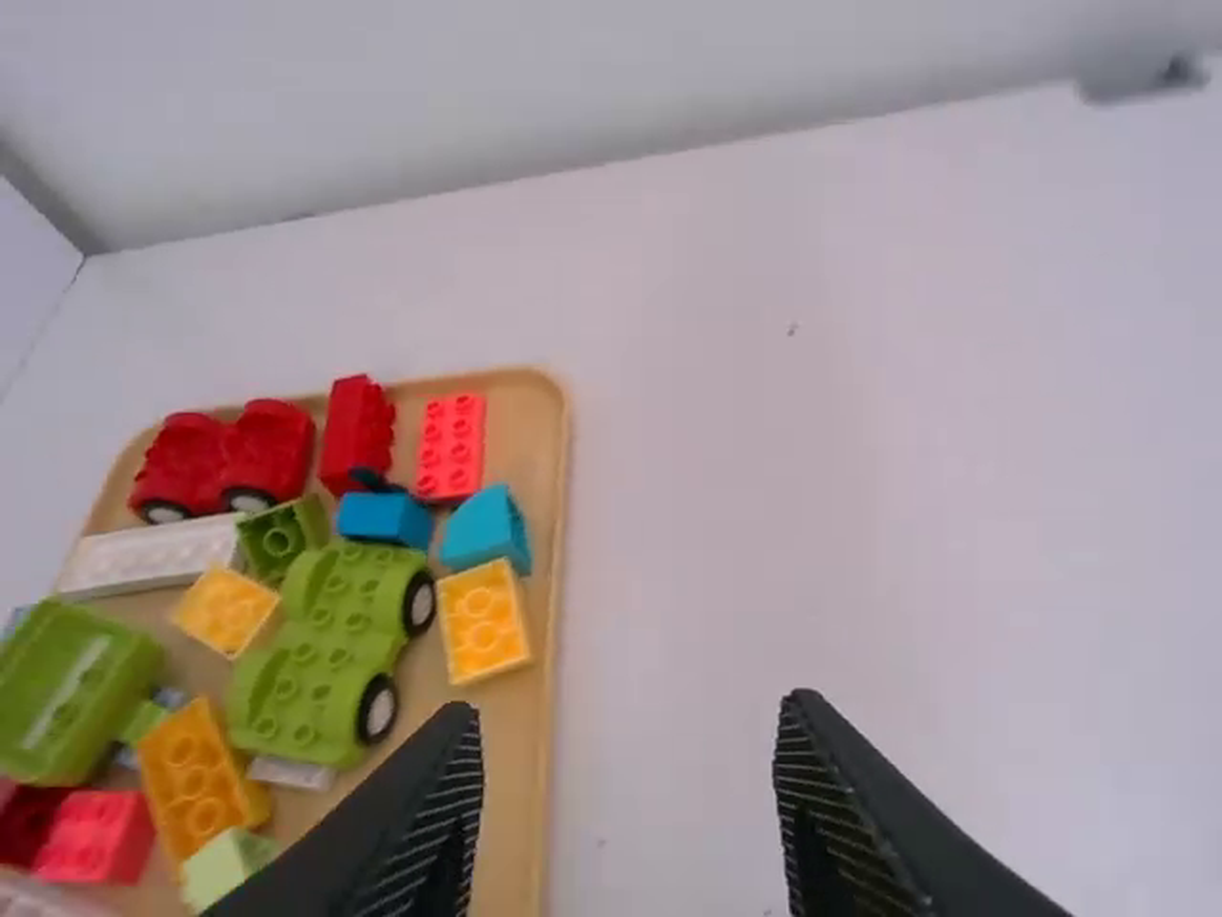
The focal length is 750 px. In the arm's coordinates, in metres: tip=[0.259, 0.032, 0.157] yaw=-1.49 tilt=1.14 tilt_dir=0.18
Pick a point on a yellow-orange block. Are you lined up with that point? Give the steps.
Yellow-orange block: at (485, 621)
Spot straight below the gripper: below the picture
Gap right in the picture ≈ -0.097 m
Gap up in the picture ≈ 0.109 m
Picture right, in the arm's axes = (cos(yaw), sin(yaw)) = (cos(-1.49), sin(-1.49)) = (0.081, -0.997)
Picture up, in the arm's axes = (-sin(yaw), cos(yaw)) = (0.997, 0.081)
Move = gap right × picture right + gap up × picture up = -0.097 × (0.081, -0.997) + 0.109 × (0.997, 0.081) = (0.101, 0.106) m
Target = tip + move = (0.259, 0.032) + (0.101, 0.106) = (0.360, 0.138) m
Length of the move = √(0.101² + 0.106²) = 0.146 m
Lined up (within 0.02 m)? 0.146 ≥ 0.02, so no
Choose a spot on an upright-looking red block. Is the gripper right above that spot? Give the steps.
Upright-looking red block: at (358, 428)
Spot straight below the gripper: below the picture
Gap right in the picture ≈ -0.168 m
Gap up in the picture ≈ 0.211 m
Picture right, in the arm's axes = (cos(yaw), sin(yaw)) = (cos(-1.49), sin(-1.49)) = (0.081, -0.997)
Picture up, in the arm's axes = (-sin(yaw), cos(yaw)) = (0.997, 0.081)
Move = gap right × picture right + gap up × picture up = -0.168 × (0.081, -0.997) + 0.211 × (0.997, 0.081) = (0.197, 0.185) m
Target = tip + move = (0.259, 0.032) + (0.197, 0.185) = (0.456, 0.217) m
Length of the move = √(0.197² + 0.185²) = 0.270 m
Lined up (within 0.02 m)? 0.270 ≥ 0.02, so no
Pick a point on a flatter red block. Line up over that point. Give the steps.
Flatter red block: at (451, 444)
Spot straight below the gripper: below the picture
Gap right in the picture ≈ -0.129 m
Gap up in the picture ≈ 0.214 m
Picture right, in the arm's axes = (cos(yaw), sin(yaw)) = (cos(-1.49), sin(-1.49)) = (0.081, -0.997)
Picture up, in the arm's axes = (-sin(yaw), cos(yaw)) = (0.997, 0.081)
Move = gap right × picture right + gap up × picture up = -0.129 × (0.081, -0.997) + 0.214 × (0.997, 0.081) = (0.203, 0.146) m
Target = tip + move = (0.259, 0.032) + (0.203, 0.146) = (0.462, 0.178) m
Length of the move = √(0.203² + 0.146²) = 0.250 m
Lined up already (within 0.02 m)? 0.250 ≥ 0.02, so no
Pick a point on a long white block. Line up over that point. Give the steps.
Long white block: at (153, 558)
Spot straight below the gripper: below the picture
Gap right in the picture ≈ -0.280 m
Gap up in the picture ≈ 0.163 m
Picture right, in the arm's axes = (cos(yaw), sin(yaw)) = (cos(-1.49), sin(-1.49)) = (0.081, -0.997)
Picture up, in the arm's axes = (-sin(yaw), cos(yaw)) = (0.997, 0.081)
Move = gap right × picture right + gap up × picture up = -0.280 × (0.081, -0.997) + 0.163 × (0.997, 0.081) = (0.140, 0.292) m
Target = tip + move = (0.259, 0.032) + (0.140, 0.292) = (0.399, 0.324) m
Length of the move = √(0.140² + 0.292²) = 0.324 m
Lined up already (within 0.02 m)? 0.324 ≥ 0.02, so no
